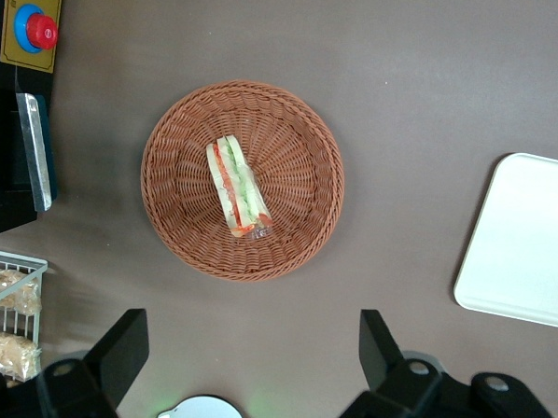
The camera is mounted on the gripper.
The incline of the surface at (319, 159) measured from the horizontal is 59 deg.
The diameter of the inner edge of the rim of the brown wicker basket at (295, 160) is 11 inches.
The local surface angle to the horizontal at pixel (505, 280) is 1 deg.
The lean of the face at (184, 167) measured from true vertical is 89 deg.
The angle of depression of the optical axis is 75 deg.
